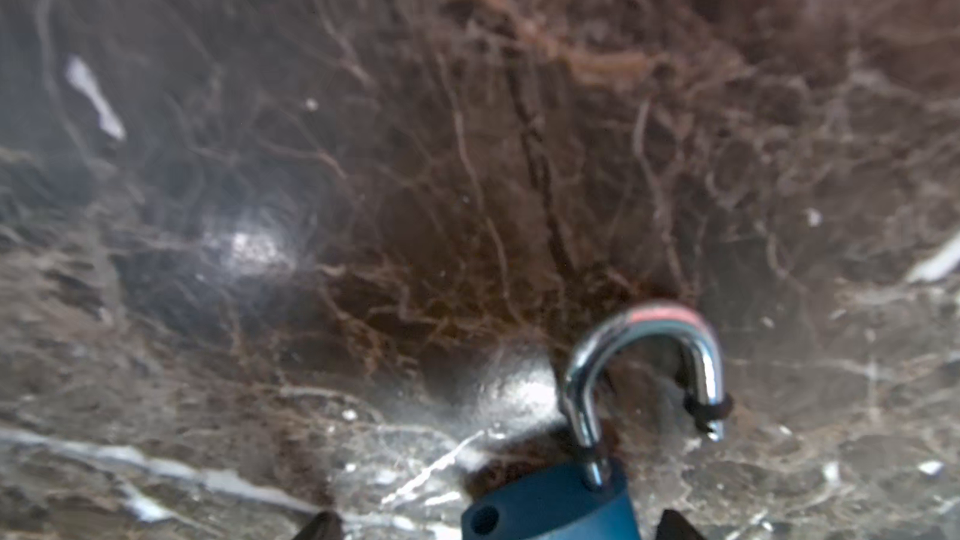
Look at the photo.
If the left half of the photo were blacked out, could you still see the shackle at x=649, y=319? yes
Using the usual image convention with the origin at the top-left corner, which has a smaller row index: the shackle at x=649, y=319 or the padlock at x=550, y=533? the shackle
